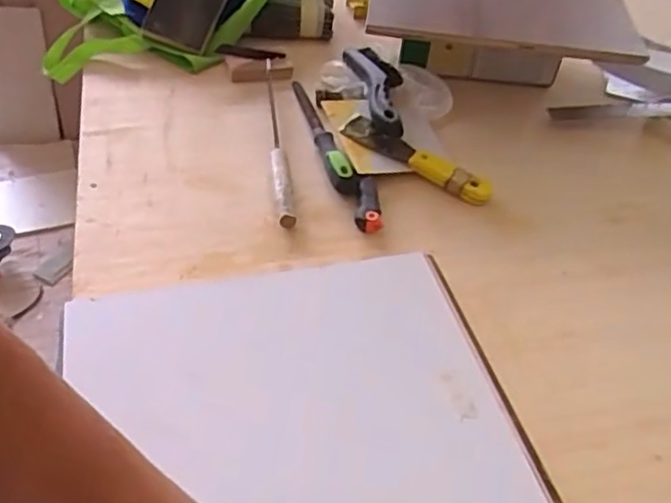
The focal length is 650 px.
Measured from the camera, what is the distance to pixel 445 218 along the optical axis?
0.729 m

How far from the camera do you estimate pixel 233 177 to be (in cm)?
75.1

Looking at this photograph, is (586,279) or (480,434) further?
(586,279)

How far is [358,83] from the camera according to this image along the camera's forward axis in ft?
2.844

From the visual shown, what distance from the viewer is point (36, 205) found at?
1.768 meters

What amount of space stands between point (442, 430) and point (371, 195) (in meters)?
0.289

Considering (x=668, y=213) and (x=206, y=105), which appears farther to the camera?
(x=206, y=105)

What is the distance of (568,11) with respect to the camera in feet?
3.271

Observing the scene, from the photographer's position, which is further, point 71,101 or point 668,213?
point 71,101

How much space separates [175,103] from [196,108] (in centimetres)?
3.1

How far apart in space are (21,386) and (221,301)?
0.935ft

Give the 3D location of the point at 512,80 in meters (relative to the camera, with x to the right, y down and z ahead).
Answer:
(0.251, -0.243, 0.932)

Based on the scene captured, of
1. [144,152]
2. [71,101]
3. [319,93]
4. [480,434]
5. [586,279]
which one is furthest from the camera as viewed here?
[71,101]

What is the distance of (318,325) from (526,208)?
0.308 m

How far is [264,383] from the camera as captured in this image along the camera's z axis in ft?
1.909

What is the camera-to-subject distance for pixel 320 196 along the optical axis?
0.737 m

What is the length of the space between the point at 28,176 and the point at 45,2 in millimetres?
486

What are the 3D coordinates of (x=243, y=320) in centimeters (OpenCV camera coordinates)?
(-8.6, 6.4, 60.6)

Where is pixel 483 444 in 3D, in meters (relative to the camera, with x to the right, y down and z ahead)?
(0.119, 0.155, 0.527)

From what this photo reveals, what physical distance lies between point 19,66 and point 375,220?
158.8cm

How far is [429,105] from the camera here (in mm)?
876

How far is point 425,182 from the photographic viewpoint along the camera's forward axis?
76.4 centimetres

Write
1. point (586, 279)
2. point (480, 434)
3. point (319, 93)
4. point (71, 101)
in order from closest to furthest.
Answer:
point (480, 434)
point (586, 279)
point (319, 93)
point (71, 101)
